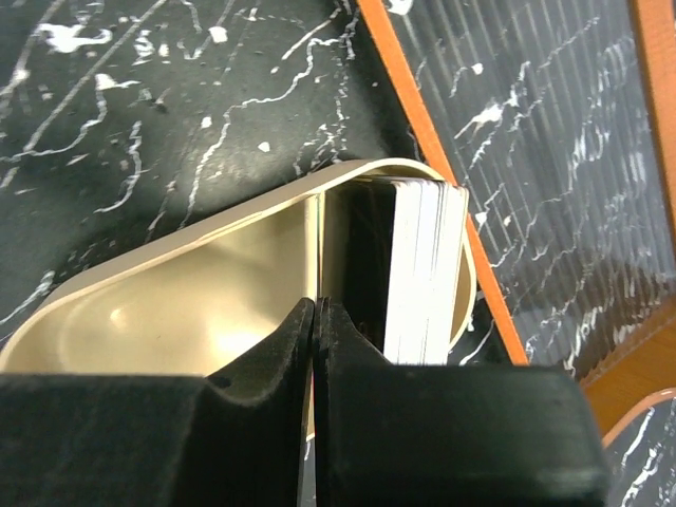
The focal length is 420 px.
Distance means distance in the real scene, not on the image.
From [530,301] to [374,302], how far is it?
15.9 centimetres

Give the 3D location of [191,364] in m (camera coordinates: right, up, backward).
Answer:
(-0.069, -0.050, -0.194)

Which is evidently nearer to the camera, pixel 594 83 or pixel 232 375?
pixel 232 375

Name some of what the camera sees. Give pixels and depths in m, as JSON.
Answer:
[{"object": "tan tray", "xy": [201, 301], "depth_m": 0.190}]

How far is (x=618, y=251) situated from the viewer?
11.92 inches

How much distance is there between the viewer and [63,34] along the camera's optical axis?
0.151 m

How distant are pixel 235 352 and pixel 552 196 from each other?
0.217 m

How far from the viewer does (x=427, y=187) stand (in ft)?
0.521

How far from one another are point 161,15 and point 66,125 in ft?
0.185

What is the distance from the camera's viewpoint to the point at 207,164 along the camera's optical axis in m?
0.181

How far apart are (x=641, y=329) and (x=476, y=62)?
257mm

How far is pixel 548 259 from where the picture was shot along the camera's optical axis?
0.277 m

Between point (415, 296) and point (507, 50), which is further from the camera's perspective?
point (507, 50)

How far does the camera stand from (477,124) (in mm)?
231

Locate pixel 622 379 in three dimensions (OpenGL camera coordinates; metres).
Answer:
(0.211, -0.091, -0.306)

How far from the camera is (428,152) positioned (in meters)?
0.192

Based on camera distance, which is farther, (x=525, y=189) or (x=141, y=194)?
(x=525, y=189)

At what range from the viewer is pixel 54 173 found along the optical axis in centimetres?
15.9
